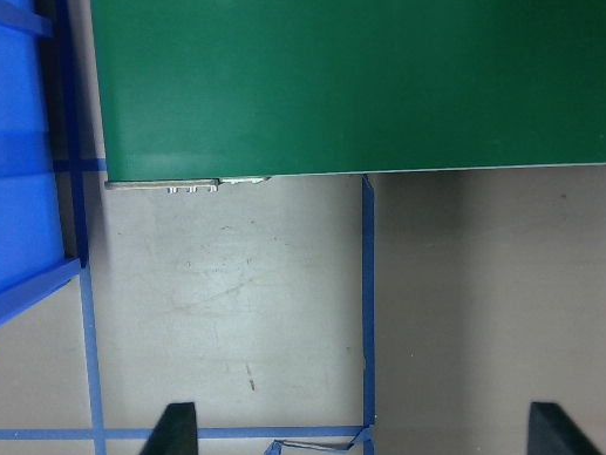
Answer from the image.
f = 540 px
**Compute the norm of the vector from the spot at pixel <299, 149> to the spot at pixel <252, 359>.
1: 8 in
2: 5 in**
1: 8 in

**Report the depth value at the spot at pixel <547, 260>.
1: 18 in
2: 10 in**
1: 18 in

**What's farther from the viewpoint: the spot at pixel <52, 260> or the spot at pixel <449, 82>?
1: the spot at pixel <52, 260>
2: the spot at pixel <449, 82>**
1: the spot at pixel <52, 260>

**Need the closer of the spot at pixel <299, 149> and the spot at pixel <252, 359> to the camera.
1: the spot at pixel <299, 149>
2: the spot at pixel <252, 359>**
1: the spot at pixel <299, 149>

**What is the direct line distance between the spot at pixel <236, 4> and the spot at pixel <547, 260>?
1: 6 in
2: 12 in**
2: 12 in

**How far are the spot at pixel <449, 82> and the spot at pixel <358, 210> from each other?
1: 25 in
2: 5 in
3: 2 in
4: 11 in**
2: 5 in

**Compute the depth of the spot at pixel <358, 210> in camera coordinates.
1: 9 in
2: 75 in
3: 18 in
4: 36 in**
3: 18 in

